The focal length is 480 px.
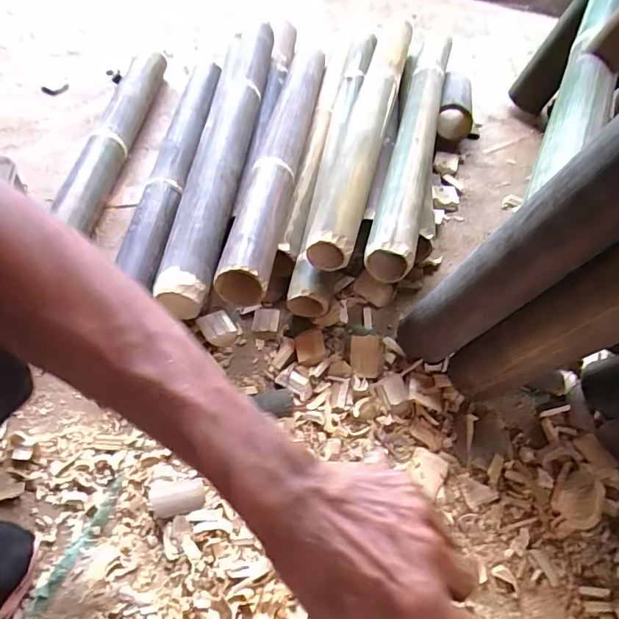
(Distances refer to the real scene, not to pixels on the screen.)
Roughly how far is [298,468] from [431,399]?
321mm

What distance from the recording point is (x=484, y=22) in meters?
1.15

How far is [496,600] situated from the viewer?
461 millimetres

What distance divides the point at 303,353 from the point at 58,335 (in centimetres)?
37.1

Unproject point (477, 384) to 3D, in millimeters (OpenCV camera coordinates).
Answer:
(188, 84, 541)

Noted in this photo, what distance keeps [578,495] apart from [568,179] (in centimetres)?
32.7

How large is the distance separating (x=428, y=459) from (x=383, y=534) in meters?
0.29

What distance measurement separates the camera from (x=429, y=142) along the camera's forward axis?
0.71 meters

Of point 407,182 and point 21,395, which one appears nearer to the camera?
point 21,395

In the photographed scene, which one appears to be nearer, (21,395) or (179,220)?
(21,395)

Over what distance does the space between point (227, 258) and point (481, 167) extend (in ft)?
1.69

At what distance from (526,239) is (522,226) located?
0.01 metres

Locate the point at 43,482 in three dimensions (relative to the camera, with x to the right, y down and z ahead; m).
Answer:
(-0.294, 0.191, 0.532)

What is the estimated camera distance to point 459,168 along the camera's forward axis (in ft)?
2.73

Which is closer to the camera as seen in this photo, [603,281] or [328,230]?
[603,281]

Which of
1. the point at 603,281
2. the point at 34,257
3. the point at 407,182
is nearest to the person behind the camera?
the point at 34,257

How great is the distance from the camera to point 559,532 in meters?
0.49

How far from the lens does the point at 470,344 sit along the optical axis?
1.807ft

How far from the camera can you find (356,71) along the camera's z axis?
0.84 metres

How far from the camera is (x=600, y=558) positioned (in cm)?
47.7

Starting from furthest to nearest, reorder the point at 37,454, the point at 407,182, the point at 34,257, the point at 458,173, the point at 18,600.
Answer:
the point at 458,173, the point at 407,182, the point at 37,454, the point at 18,600, the point at 34,257

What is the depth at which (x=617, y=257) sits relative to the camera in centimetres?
37.2

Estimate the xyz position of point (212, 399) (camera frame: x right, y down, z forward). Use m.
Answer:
(-0.056, 0.052, 0.278)
